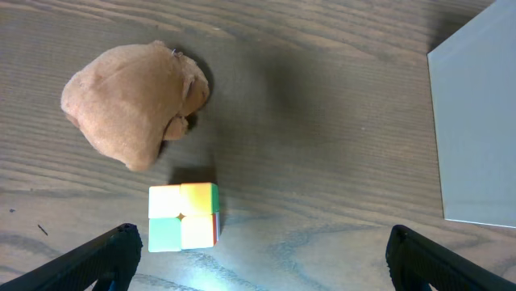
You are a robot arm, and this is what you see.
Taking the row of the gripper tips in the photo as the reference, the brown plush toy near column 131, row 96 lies above it.
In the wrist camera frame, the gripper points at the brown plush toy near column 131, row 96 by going up.
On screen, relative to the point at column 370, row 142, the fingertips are lower.
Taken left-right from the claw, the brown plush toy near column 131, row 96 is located 0.09 metres left.
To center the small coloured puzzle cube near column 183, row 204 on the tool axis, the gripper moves 0.06 metres left and 0.06 metres down.
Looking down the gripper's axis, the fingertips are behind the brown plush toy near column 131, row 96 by 0.11 metres.
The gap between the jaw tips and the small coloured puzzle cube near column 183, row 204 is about 0.12 metres.
